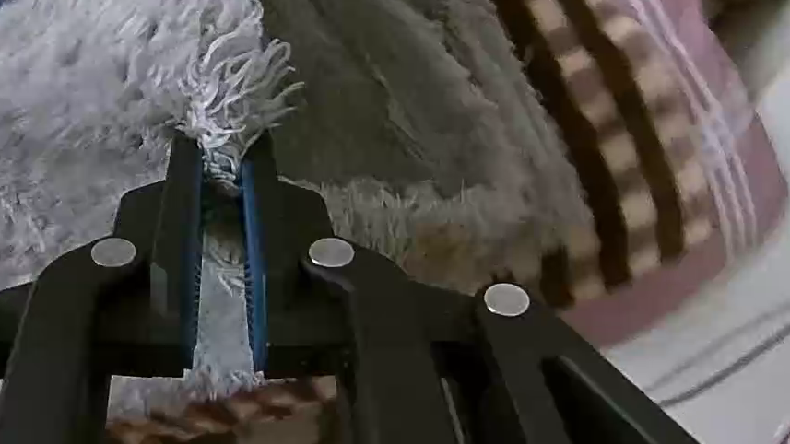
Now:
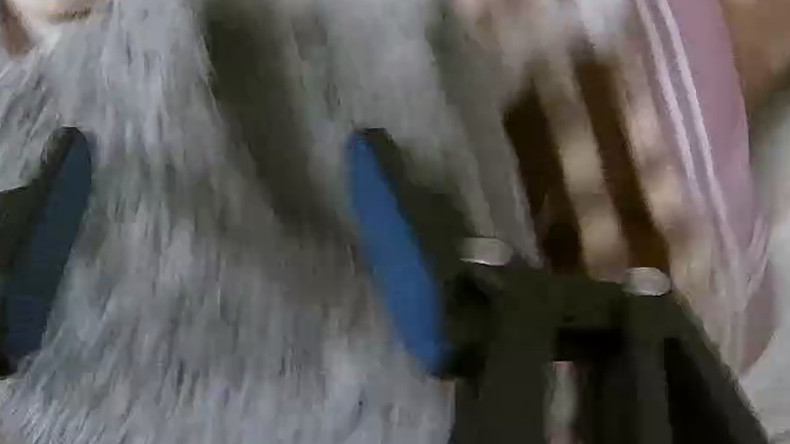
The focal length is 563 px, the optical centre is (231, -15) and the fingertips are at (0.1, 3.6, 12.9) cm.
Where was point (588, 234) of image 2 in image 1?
[565, 64]
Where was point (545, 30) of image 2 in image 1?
out of view
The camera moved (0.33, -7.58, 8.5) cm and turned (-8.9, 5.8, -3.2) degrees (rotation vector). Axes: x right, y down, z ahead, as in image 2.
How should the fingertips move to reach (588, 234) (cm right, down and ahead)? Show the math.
Match in image 1: (565, 64)
Lens distortion: too large to triangulate
Estimated depth ≈ 14.9 cm
Right of the camera ≈ 12.1 cm
Down from the camera ≈ 8.5 cm
Offset = (right, down, depth) - fingertips = (12.1, 8.5, 14.9) - (0.1, 3.6, 12.9) = (12.0, 4.9, 2.0) cm
If I closed now, would that point be between the fingertips? no
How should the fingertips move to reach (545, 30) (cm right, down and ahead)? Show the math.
Match in image 1: out of view, so can't triangulate
Estimated depth ≈ 15.8 cm
Right of the camera ≈ 9.9 cm
Down from the camera ≈ 1.4 cm
Offset = (right, down, depth) - fingertips = (9.9, 1.4, 15.8) - (0.1, 3.6, 12.9) = (9.8, -2.2, 2.9) cm
If I closed now, would that point be between the fingertips? no
